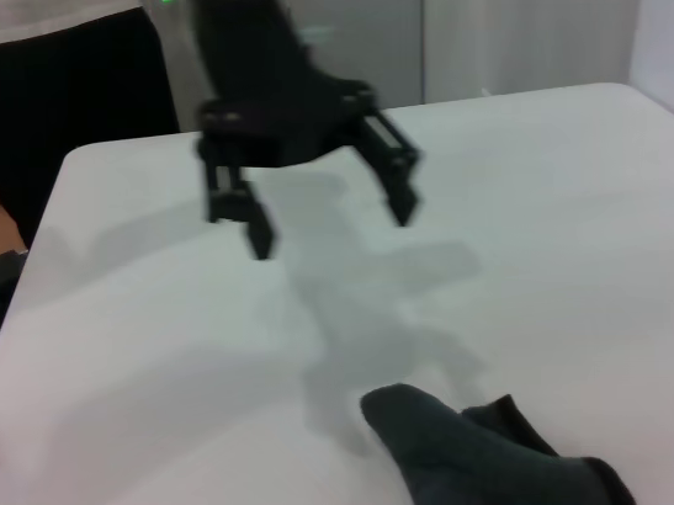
Prompt: Depth difference? the worktop at (541,248) vs. the dark rumpled mound at (492,476). Tell me briefly.
Response: Roughly 18.9 cm.

Prompt: Depth difference? the surface at (563,319) vs. the surface at (217,142). Tell me briefly.
Response: Roughly 11.7 cm.

Prompt: Depth difference? the surface at (535,189) vs. the surface at (387,414). Tell me briefly.
Response: Roughly 22.3 cm.

